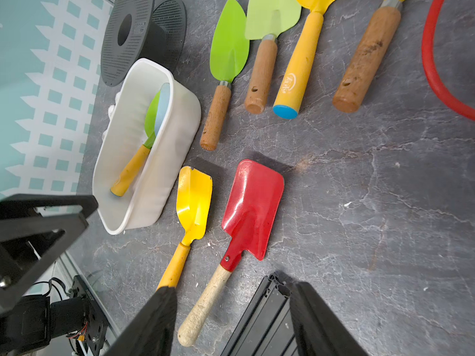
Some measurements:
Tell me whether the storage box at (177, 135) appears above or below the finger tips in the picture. Above.
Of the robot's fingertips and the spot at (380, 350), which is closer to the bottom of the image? The spot at (380, 350).
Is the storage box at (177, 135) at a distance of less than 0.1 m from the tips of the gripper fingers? Nope.
